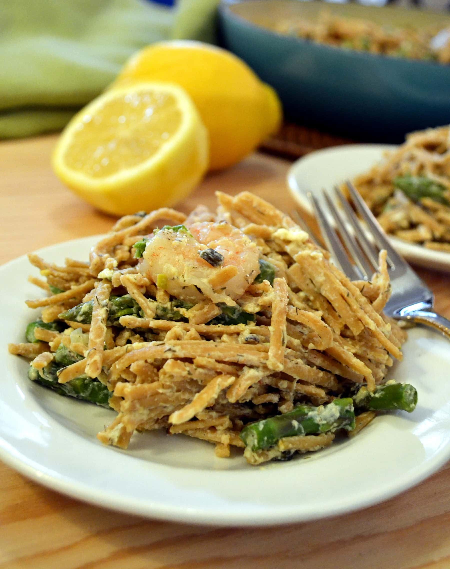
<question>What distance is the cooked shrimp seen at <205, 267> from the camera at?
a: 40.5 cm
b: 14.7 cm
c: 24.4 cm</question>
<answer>c: 24.4 cm</answer>
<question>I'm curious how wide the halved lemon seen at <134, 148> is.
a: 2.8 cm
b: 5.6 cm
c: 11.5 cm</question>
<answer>b: 5.6 cm</answer>
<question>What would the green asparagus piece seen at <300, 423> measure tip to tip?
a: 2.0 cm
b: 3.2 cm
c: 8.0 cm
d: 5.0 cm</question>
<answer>b: 3.2 cm</answer>
